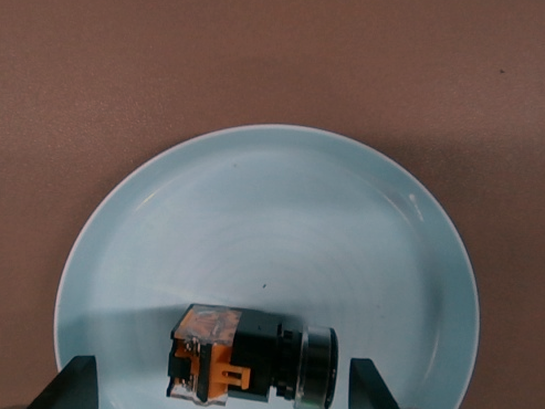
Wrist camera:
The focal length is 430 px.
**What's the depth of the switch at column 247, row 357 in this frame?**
I'd estimate 6.5 in.

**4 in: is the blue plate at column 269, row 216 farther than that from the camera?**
yes

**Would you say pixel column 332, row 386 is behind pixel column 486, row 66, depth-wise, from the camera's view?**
no

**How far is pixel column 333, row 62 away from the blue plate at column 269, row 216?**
2.9 in

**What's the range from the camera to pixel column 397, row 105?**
The depth is 7.8 in.

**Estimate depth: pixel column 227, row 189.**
Pixel column 227, row 189 sits about 7.4 in away.

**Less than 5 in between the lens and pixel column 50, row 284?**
no

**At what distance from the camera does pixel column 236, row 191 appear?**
I'd estimate 7.5 in.

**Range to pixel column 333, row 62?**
It's about 7.6 in away.

